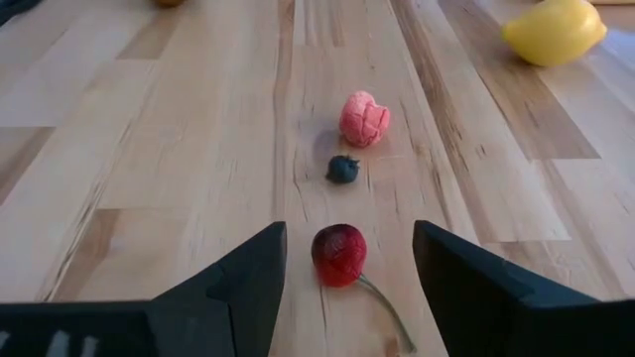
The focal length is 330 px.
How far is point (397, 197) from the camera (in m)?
0.163
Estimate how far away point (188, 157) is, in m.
0.178
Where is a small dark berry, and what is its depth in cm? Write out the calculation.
Location: (343, 170)
Endpoints: (327, 167), (358, 173)
Span in the image = √((358 − 327)² + (173 − 167)²) = 32 px
Real span ≈ 1.6 cm
Distance from the camera = focal length × real span ÷ span in the image = 330 × 1.6 ÷ 32 = 16.5 cm
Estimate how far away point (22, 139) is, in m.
0.183
